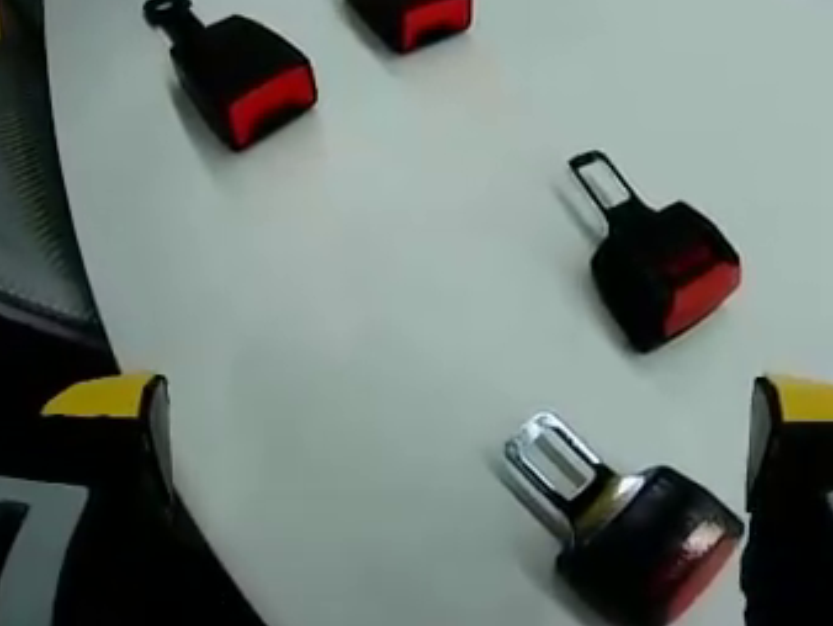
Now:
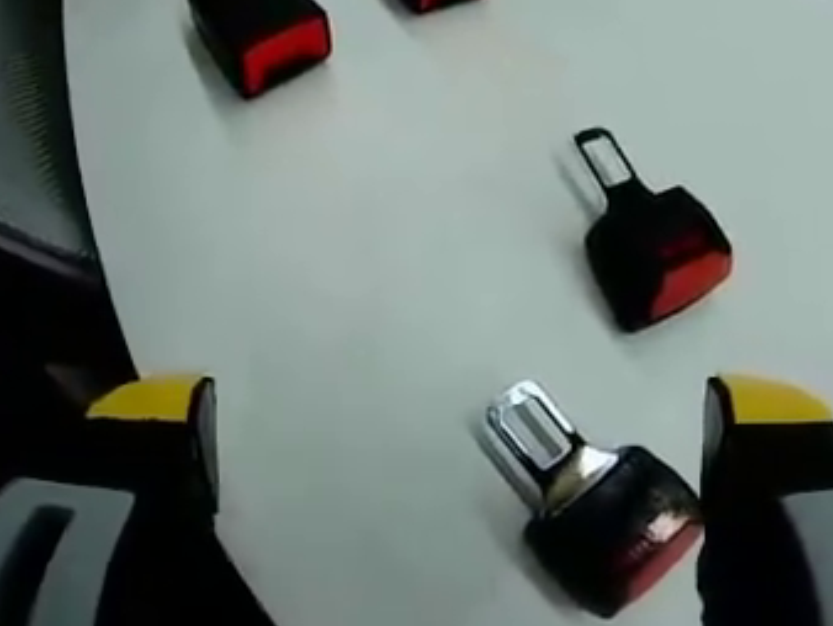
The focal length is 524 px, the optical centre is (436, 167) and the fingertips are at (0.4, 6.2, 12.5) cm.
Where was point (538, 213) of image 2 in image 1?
[539, 241]
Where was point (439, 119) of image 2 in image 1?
[431, 157]
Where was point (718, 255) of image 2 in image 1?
[726, 266]
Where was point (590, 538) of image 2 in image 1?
[625, 562]
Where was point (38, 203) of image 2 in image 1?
[38, 270]
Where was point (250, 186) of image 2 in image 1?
[246, 237]
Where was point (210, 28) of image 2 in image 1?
[194, 83]
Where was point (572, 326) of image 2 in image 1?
[583, 351]
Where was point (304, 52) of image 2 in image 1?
[290, 101]
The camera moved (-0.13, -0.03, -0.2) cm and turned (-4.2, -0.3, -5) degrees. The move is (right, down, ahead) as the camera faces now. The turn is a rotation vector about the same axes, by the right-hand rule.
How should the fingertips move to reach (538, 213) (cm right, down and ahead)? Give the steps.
Same point in image 1: (539, 241)
Lens distortion: small
With the camera's turn undone = (539, 241) rotated by (4.2, 0.3, 5) degrees = (536, 211)
Parallax in x = 536 - 538 = -2 px, too small to triangulate
Estimated depth ≈ 22.1 cm
Right of the camera = (x - centre x) · depth / focal length = (538 - 436) · 22.1 / 524 = 4.3 cm
Down from the camera = (y - centre y) · depth / focal length = (213 - 167) · 22.1 / 524 = 1.9 cm
From the fingertips = (right, down, depth) - fingertips = (4.3, 1.9, 22.1) - (0.4, 6.2, 12.5) = (3.9, -4.3, 9.6) cm
Between the fingers? no
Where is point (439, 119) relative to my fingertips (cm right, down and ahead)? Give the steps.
Same point in image 1: (431, 157)
Lens distortion: small
With the camera's turn undone = (431, 157) rotated by (4.2, 0.3, 5) degrees = (436, 118)
Parallax in x = 436 - 439 = -3 px, too small to triangulate
Estimated depth ≈ 24.3 cm
Right of the camera = (x - centre x) · depth / focal length = (439 - 436) · 24.3 / 524 = 0.1 cm
Down from the camera = (y - centre y) · depth / focal length = (119 - 167) · 24.3 / 524 = -2.2 cm
From the fingertips = (right, down, depth) - fingertips = (0.1, -2.2, 24.3) - (0.4, 6.2, 12.5) = (-0.3, -8.4, 11.8) cm
Between the fingers? no
